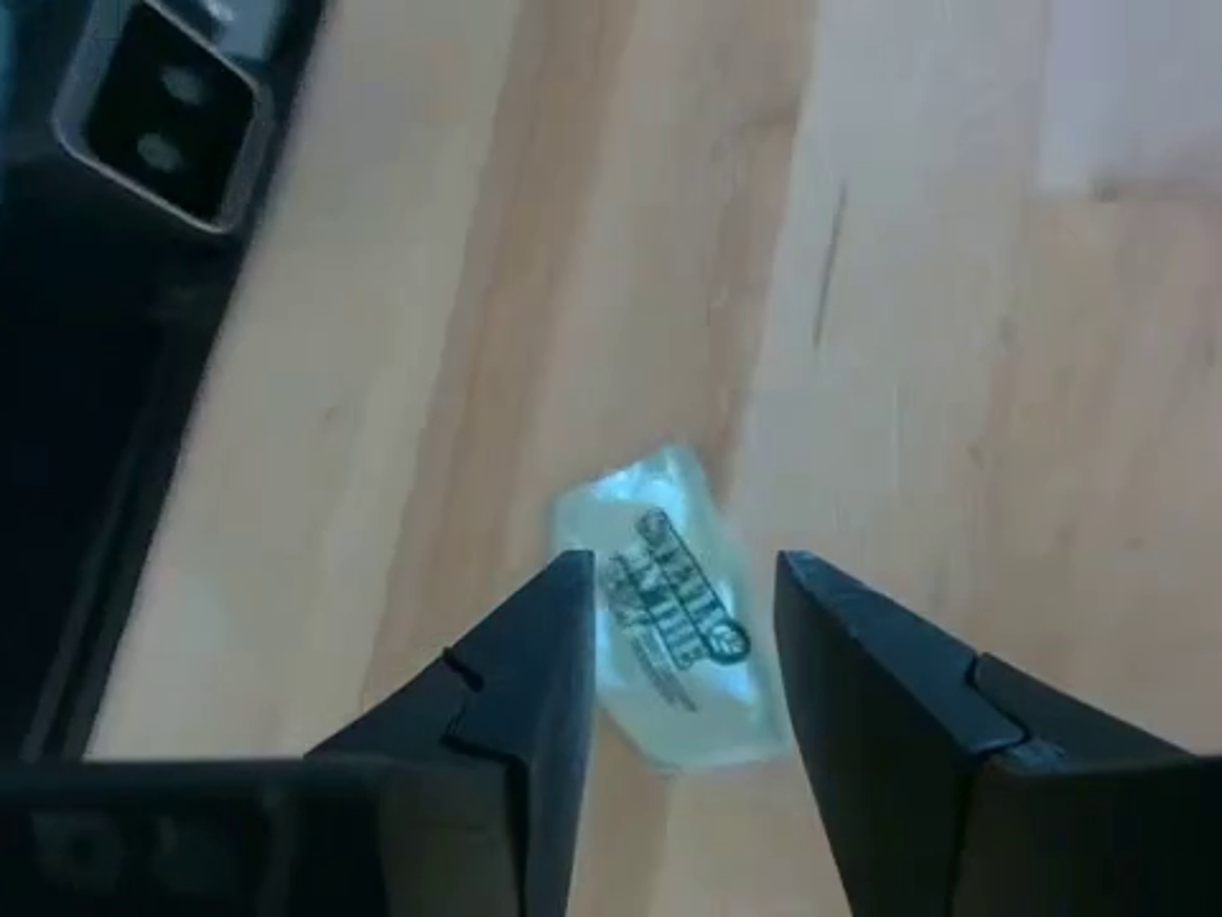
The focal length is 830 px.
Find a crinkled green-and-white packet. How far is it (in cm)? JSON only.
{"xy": [683, 663], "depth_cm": 14.4}
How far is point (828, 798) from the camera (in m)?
0.088
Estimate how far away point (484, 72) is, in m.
0.208
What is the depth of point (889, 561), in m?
0.145
